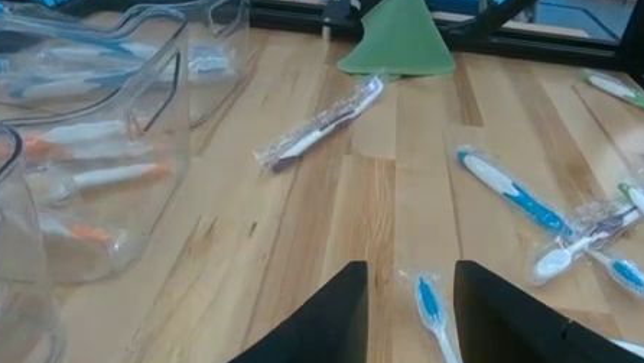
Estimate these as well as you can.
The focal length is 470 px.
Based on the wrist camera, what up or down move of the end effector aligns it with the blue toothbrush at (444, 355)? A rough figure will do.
0.11 m down in the tool frame.
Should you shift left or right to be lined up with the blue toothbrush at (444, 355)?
I'd say right.
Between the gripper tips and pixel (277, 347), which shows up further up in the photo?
In the photo, the gripper tips appear further up.
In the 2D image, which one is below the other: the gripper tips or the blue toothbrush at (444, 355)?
The blue toothbrush at (444, 355) appears below the gripper tips in the 2D image.
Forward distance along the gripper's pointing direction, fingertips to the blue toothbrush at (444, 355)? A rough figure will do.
About 0.11 m.
